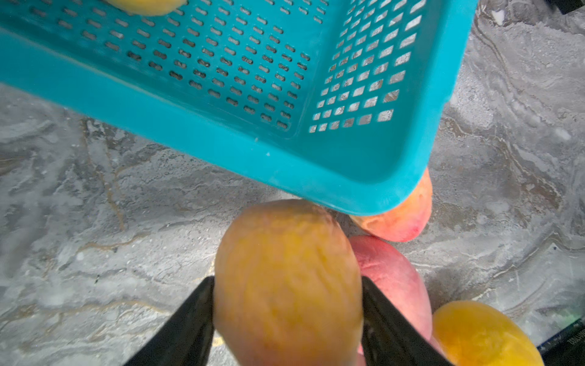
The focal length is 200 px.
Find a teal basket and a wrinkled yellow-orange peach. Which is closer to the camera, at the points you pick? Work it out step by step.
Teal basket: at (299, 92), depth: about 18.4 cm
Wrinkled yellow-orange peach: at (289, 311), depth: about 6.8 cm
Comparison: 6.8 < 18.4
Closer: wrinkled yellow-orange peach
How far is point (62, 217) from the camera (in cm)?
14.5
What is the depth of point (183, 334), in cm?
6.7
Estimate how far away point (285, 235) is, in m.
0.079
